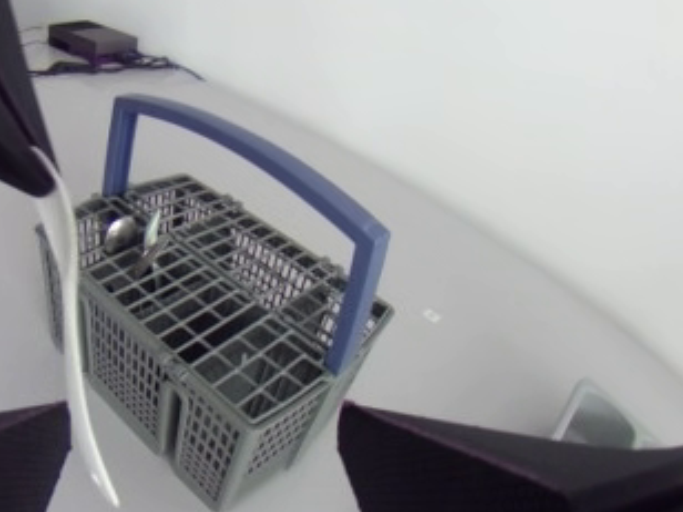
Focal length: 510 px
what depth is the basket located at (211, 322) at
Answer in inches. 11
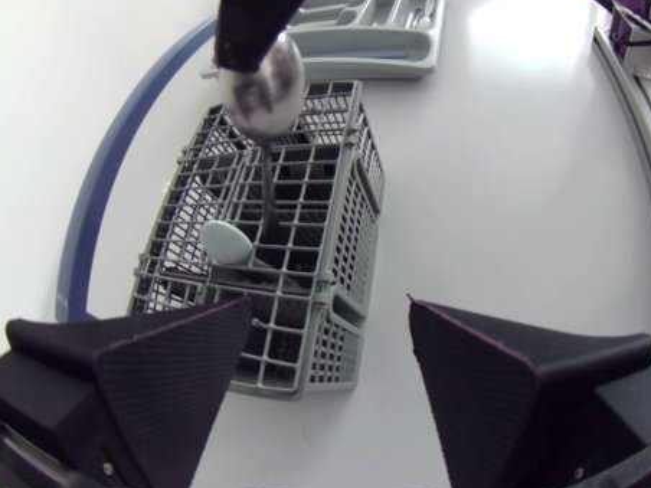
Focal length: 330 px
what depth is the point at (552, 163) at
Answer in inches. 10
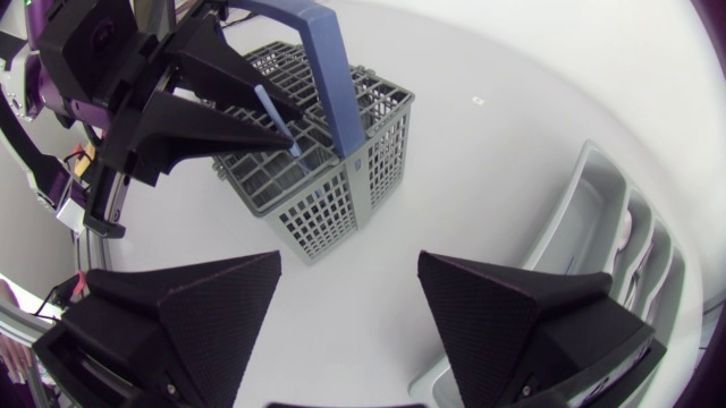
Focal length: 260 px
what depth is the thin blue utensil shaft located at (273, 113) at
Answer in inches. 5
